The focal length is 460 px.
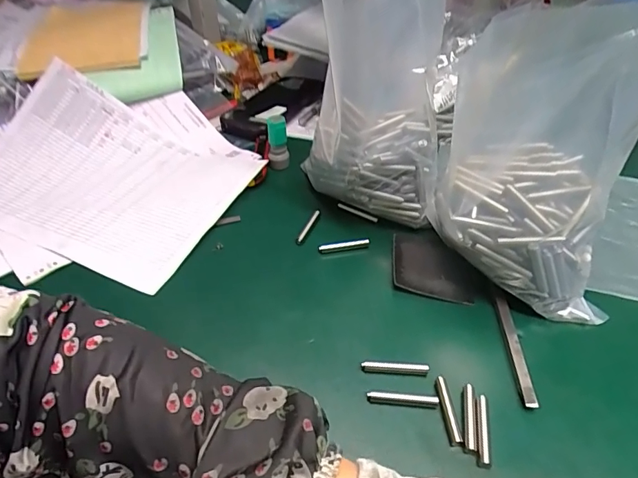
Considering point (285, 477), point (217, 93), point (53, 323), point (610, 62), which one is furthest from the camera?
point (217, 93)

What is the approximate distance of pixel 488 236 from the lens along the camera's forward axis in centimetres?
35.4

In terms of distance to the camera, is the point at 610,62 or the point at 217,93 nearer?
the point at 610,62

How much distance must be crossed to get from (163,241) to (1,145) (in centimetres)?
27.2

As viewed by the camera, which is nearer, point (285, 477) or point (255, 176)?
point (285, 477)

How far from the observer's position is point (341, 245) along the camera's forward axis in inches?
17.64

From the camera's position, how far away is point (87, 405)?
0.211 metres

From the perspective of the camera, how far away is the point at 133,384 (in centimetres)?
21.5

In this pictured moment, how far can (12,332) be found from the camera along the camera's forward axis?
0.702ft

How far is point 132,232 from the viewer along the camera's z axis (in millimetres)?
459

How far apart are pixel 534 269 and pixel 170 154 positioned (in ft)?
1.429

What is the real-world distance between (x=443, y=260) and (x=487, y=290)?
0.161ft

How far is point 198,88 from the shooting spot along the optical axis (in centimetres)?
69.7

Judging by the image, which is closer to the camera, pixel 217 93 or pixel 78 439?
pixel 78 439

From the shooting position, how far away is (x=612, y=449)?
0.301 meters

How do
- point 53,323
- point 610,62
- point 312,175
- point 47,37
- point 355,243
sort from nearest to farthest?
point 53,323 → point 610,62 → point 355,243 → point 312,175 → point 47,37

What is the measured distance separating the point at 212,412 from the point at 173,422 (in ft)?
0.060

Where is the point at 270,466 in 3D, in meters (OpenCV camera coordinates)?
(-0.022, 0.101, 0.199)

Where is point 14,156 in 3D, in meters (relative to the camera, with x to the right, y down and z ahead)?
(-0.363, -0.098, 0.533)

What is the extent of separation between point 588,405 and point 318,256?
0.246 m

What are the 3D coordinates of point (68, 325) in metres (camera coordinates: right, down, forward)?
(-0.125, 0.043, 0.223)

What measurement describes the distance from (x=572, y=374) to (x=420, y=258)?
0.495 ft

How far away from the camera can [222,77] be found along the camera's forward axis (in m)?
0.704
